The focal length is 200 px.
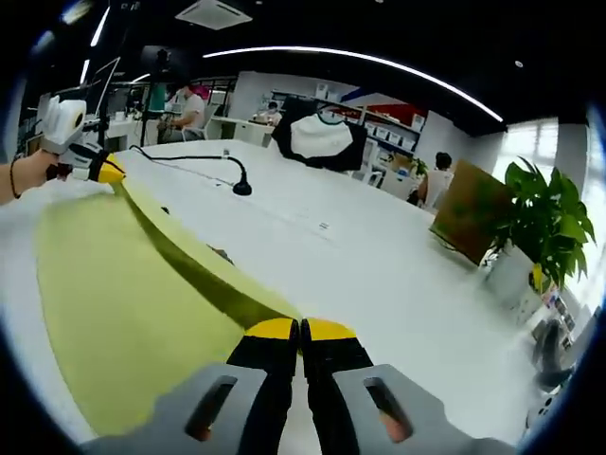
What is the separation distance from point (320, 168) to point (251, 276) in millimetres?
696

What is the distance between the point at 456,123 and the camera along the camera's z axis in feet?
10.404

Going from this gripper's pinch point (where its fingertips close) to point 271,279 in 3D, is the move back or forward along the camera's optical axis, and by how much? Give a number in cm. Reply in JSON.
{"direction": "forward", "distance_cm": 7.0}

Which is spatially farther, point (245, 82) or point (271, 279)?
point (245, 82)

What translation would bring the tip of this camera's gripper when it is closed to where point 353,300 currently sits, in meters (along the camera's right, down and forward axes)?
(0.046, 0.023, 0.072)

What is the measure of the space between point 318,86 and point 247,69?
7.915 feet

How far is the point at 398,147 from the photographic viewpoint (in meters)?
3.952

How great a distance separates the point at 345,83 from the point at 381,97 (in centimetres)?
97.0

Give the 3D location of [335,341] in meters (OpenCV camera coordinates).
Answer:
(0.016, 0.051, 0.078)

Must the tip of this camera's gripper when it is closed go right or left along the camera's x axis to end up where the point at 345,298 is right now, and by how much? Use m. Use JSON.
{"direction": "right", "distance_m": 0.036}

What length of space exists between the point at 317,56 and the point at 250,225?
5.066 m

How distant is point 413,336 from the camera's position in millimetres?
165

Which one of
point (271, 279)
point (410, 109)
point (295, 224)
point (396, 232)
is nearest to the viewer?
point (271, 279)

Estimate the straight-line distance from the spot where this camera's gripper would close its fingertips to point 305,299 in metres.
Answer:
0.060

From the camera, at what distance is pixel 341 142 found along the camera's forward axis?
2.865 feet

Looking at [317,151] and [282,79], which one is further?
[282,79]

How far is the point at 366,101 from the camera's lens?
4017 millimetres

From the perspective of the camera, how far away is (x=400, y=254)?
1.066 feet

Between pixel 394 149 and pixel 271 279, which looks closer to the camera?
pixel 271 279

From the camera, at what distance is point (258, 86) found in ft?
15.506

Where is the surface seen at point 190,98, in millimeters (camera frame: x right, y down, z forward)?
(-1217, -1432, 1631)

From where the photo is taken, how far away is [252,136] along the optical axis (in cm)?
305.5

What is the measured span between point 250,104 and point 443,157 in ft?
17.389

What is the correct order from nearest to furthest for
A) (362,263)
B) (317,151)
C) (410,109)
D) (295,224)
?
1. (362,263)
2. (295,224)
3. (317,151)
4. (410,109)

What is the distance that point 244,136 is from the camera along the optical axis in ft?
9.950

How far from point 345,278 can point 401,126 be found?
192.02 inches

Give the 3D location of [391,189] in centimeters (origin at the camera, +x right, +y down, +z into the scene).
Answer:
(119.1, -49.7, 239.3)
